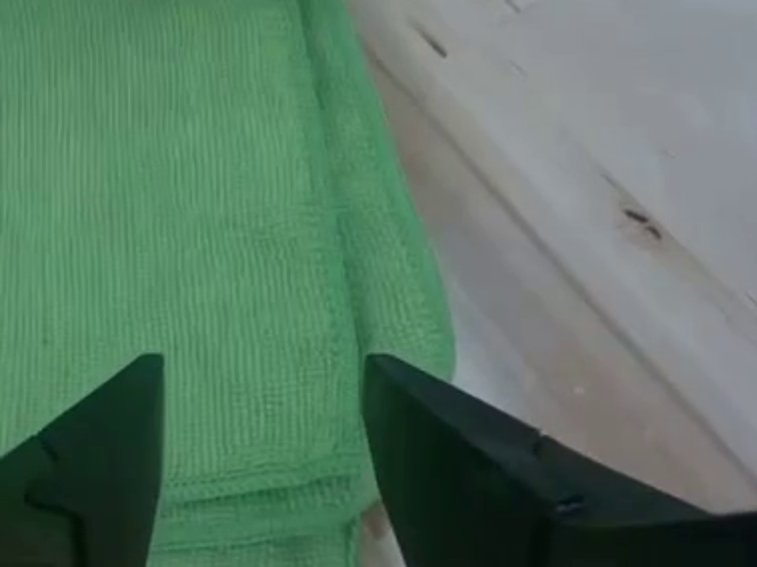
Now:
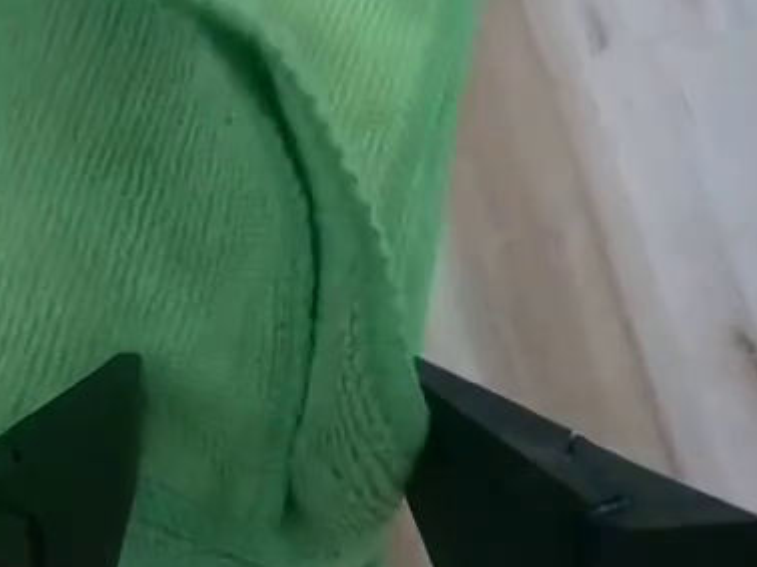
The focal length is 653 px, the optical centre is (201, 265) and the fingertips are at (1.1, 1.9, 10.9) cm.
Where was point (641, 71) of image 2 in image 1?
[482, 61]
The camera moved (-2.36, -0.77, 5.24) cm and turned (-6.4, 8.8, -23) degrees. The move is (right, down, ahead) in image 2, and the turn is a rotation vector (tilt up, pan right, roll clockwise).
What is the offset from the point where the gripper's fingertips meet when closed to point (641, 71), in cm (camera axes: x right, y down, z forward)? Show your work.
Match in image 1: (482, 61)
Lens distortion: small
Corrected for the turn = (482, 61) rotated by (6.4, -8.8, 23) degrees = (447, 100)
Disparity in x = 447 - 641 = -194 px
Pixels from centre = 447 - 201 = 246 px
Depth = (focal length * move right - pixels from centre * move ahead) / disparity = (653 * (-2.36) - 246 * 5.24) / (-194) = (-1541.08 - 1289.04) / (-194) = -2830.12 / (-194) = 14.6 cm
Right of the camera ~ 10.0 cm
Down from the camera ~ -4.4 cm
Offset = (right, down, depth) - fingertips = (10.0, -4.4, 14.6) - (1.1, 1.9, 10.9) = (8.9, -6.3, 3.7) cm
Between the fingers? no
